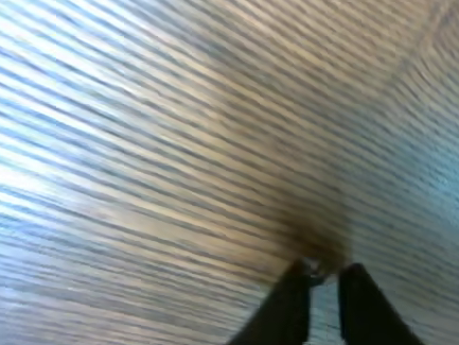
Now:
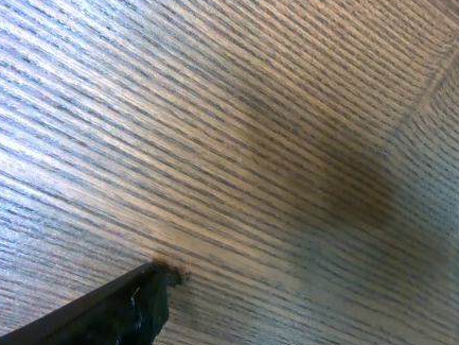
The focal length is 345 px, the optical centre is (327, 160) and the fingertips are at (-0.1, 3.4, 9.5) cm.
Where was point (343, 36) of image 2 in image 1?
out of view
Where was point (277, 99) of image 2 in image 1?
[245, 46]
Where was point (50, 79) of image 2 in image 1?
out of view
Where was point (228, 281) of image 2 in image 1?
[207, 269]
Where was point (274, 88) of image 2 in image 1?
[240, 33]
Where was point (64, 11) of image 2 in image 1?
out of view
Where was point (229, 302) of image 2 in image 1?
[208, 291]
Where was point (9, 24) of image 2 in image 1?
out of view
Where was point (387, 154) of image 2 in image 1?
[384, 109]
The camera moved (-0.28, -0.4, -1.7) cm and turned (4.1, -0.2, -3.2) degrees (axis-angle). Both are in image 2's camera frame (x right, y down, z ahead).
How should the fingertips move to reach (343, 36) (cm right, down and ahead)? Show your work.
In image 1: out of view, so can't triangulate
Depth: about 9.4 cm
Right of the camera = (x - centre x) * depth / focal length = (343 - 327) * 9.4 / 345 = 0.4 cm
Down from the camera = (y - centre y) * depth / focal length = (36 - 160) * 9.4 / 345 = -3.4 cm
Offset = (right, down, depth) - fingertips = (0.4, -3.4, 9.4) - (-0.1, 3.4, 9.5) = (0.5, -6.8, -0.1) cm
Would closing now pinch that exact spot? no
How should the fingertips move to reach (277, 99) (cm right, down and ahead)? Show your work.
In image 1: (245, 46)
Lens distortion: small
With the camera's turn undone = (245, 46) rotated by (-4.1, 0.2, 3.2) degrees = (254, 69)
Parallax in y = 69 - 99 = -30 px
Pixels from centre = 69 - 160 = -91 px
Depth = (focal length * move down - pixels from centre * move ahead) / parallax = (345 * (-0.4) - (-91) * (-1.7)) / (-30) = (-138 - 154.7) / (-30) = -292.7 / (-30) = 9.8 cm
Right of the camera = (x - centre x) * depth / focal length = (277 - 327) * 9.8 / 345 = -1.4 cm
Down from the camera = (y - centre y) * depth / focal length = (99 - 160) * 9.8 / 345 = -1.7 cm
Offset = (right, down, depth) - fingertips = (-1.4, -1.7, 9.8) - (-0.1, 3.4, 9.5) = (-1.3, -5.1, 0.3) cm
Would closing now pinch that exact spot? no
